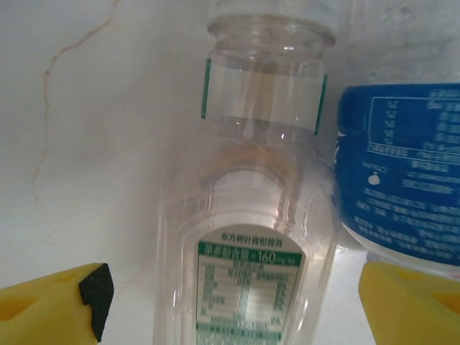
- Cutting away the image from the top down, is the Pocari bottle at pixel (402, 180) gone before the green-label bottle at pixel (248, 237)?
= yes
- If only the right half of the picture were kept, would the Pocari bottle at pixel (402, 180) be cropped out?
= no
- In the camera's image, would moving the green-label bottle at pixel (248, 237) straight to the left head it toward the Pocari bottle at pixel (402, 180)?
= no
- Sliding a ruler held flat across the picture from its top edge downward, which of the green-label bottle at pixel (248, 237) or the Pocari bottle at pixel (402, 180) does the ruler reach first?
= the Pocari bottle
